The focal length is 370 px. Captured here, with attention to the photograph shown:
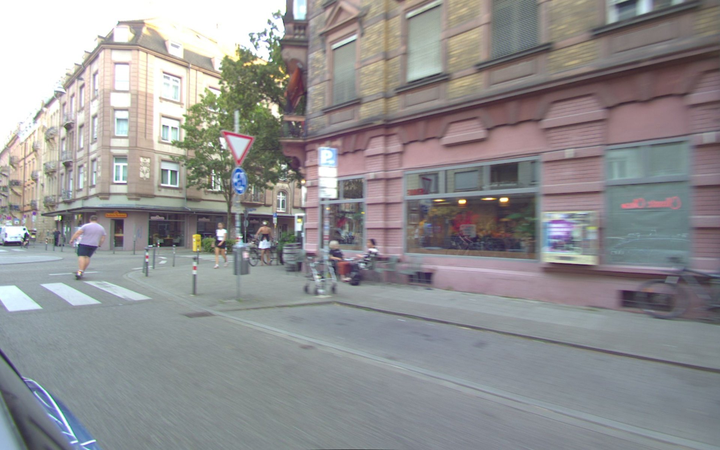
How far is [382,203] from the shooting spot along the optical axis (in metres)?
10.7

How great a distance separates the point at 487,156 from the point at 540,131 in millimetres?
1199

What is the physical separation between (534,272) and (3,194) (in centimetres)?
8617

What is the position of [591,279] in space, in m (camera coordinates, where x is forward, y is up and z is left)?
(7.29, -1.06, -4.61)

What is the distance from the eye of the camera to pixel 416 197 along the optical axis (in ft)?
32.9

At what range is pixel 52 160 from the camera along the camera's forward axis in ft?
136

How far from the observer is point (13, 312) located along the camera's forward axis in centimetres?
681

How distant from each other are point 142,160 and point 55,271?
56.9 feet

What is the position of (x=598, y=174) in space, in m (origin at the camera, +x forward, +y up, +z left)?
(7.31, 0.94, -4.76)

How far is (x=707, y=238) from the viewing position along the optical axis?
6273 mm

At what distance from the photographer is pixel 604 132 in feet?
23.8

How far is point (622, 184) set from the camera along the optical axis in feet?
23.2

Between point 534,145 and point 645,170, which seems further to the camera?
point 534,145

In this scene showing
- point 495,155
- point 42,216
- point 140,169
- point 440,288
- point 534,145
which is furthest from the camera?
point 42,216

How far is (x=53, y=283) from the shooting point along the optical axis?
419 inches

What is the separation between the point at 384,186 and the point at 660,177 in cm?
611

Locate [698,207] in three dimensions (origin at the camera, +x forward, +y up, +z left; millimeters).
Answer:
(6354, 270, -5843)

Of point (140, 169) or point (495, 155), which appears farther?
point (140, 169)

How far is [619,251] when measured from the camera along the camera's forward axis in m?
7.12

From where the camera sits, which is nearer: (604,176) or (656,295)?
(656,295)

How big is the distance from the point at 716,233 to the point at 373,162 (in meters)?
7.42

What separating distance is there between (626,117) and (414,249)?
534 centimetres

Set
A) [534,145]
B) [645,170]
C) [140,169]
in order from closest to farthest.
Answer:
[645,170]
[534,145]
[140,169]
